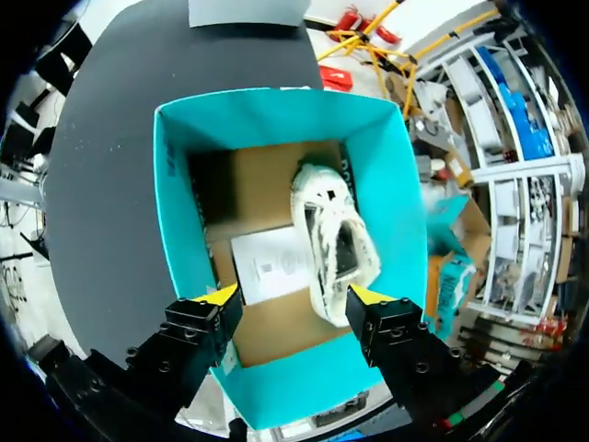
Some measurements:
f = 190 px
**Question:** Which is further into the scene, pixel column 202, row 108 or pixel column 248, row 288?
**Answer:** Pixel column 248, row 288, it's more distant.

**Question:** Depth check: which is nearer the camera, pixel column 145, row 238 or pixel column 433, row 273?
**Answer:** That would be pixel column 145, row 238.

**Question:** distance from camera to pixel column 239, row 240?
**Answer:** I'd say 29.1 cm.

